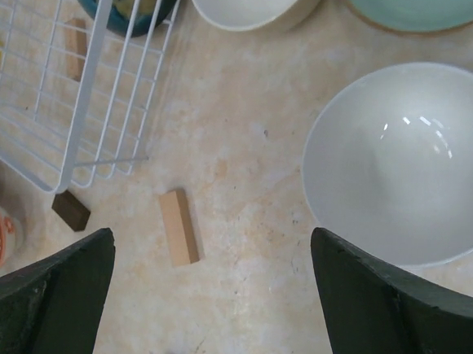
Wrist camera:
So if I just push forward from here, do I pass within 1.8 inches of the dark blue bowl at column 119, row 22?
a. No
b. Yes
a
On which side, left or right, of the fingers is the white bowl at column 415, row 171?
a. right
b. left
a
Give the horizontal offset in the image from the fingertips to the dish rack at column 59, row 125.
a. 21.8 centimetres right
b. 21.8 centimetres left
b
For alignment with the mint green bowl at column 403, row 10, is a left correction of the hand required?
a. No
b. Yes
a
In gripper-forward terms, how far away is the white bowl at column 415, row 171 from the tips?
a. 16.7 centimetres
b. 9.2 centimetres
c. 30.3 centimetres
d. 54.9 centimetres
b
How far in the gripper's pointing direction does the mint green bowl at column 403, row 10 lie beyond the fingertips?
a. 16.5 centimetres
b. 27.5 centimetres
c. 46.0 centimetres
a
